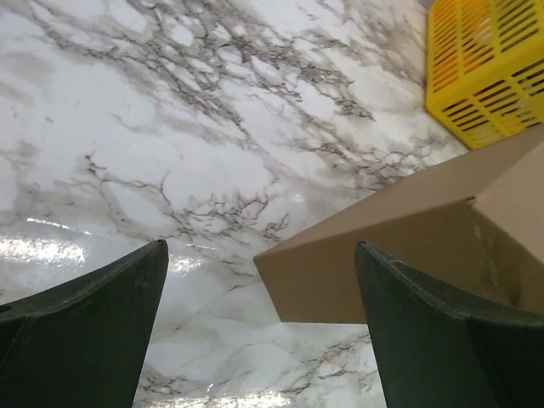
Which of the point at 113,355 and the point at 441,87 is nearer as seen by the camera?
the point at 113,355

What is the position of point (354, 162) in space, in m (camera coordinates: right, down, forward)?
(0.093, -0.053, 0.388)

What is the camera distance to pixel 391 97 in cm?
47.1

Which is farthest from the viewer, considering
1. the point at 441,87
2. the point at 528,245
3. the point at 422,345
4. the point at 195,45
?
the point at 441,87

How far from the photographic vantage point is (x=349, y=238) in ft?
0.641

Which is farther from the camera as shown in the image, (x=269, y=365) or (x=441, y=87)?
(x=441, y=87)

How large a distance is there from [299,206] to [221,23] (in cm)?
19.7

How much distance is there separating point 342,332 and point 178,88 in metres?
0.267

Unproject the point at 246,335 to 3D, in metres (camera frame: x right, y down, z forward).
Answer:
(-0.022, 0.100, 0.262)

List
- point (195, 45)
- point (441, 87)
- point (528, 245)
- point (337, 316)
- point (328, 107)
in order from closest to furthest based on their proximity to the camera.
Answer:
point (528, 245), point (337, 316), point (195, 45), point (328, 107), point (441, 87)

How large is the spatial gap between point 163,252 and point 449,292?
0.111m

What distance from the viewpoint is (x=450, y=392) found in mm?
72

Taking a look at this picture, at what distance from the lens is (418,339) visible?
86 mm

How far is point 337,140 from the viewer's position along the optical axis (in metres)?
0.381

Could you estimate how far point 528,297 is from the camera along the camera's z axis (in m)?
0.133

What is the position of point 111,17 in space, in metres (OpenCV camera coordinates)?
(-0.130, -0.153, 0.264)

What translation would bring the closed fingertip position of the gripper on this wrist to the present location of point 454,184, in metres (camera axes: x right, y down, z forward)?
(0.109, -0.032, 0.039)

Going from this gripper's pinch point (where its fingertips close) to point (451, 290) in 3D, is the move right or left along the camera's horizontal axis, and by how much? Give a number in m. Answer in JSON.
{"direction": "right", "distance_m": 0.055}

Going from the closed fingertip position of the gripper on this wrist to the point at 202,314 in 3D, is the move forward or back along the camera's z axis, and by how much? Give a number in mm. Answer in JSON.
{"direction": "forward", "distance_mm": 98}

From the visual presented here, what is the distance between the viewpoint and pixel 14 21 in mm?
225

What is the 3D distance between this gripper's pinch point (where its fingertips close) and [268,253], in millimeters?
119

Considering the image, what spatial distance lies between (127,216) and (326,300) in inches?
5.96

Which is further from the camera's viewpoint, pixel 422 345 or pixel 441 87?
pixel 441 87

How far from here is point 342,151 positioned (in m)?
0.382

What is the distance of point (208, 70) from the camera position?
30.5cm

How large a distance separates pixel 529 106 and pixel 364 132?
0.244 metres
